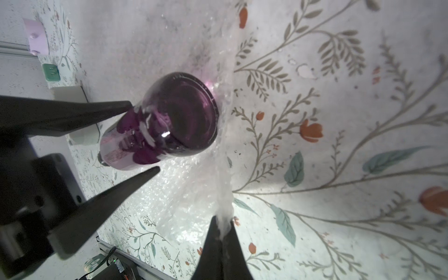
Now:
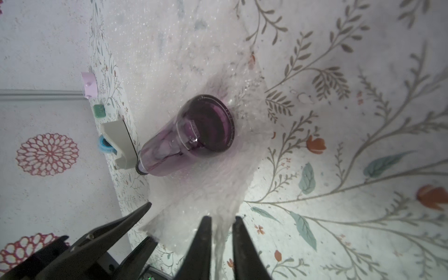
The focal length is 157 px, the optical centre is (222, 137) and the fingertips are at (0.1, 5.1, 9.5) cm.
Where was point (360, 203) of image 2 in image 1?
[352, 201]
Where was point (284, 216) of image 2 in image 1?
[264, 209]
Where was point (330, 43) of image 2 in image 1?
out of view
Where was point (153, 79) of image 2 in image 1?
[116, 35]
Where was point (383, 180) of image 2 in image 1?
[385, 178]
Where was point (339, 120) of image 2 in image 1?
[344, 102]
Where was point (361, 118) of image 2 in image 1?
[372, 102]
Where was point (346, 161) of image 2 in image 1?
[344, 152]
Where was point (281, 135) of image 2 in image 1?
[271, 117]
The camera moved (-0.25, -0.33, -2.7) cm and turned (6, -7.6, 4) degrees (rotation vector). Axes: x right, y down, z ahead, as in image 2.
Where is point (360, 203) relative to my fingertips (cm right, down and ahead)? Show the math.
In image 1: (352, 201)
Lens distortion: small
With the camera's turn undone = (352, 201) rotated by (-6, 7.6, -4) degrees = (406, 220)
Shift in x = 406 − 360 = 46 px
Pixels from centre = 406 − 222 = 184 px
Depth = (focal length × move right − pixels from centre × move ahead) / shift = (157 × (-0.25) − 184 × (-2.7)) / 46 = (-39.25 − (-496.8)) / 46 = 457.55 / 46 = 9.9 cm
Right of the camera ≈ 8.7 cm
Down from the camera ≈ 4.0 cm
Offset = (right, down, depth) − fingertips = (8.7, 4.0, 9.9) − (0.1, 5.1, 9.5) = (8.6, -1.1, 0.4) cm
If I closed now, would that point be between the fingertips? no
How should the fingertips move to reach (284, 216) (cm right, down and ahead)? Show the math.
In image 1: (264, 209)
Lens distortion: small
With the camera's turn undone = (264, 209) rotated by (-6, 7.6, -4) degrees = (297, 230)
Shift in y = 230 − 216 = 14 px
Pixels from centre = 230 − 137 = 93 px
Depth = (focal length × move down − pixels from centre × move ahead) / shift = (157 × (-0.33) − 93 × (-2.7)) / 14 = (-51.81 − (-251.1)) / 14 = 199.29 / 14 = 14.2 cm
Right of the camera ≈ 5.7 cm
Down from the camera ≈ 6.8 cm
Offset = (right, down, depth) − fingertips = (5.7, 6.8, 14.2) − (0.1, 5.1, 9.5) = (5.6, 1.7, 4.7) cm
If I closed now, would that point be between the fingertips? no
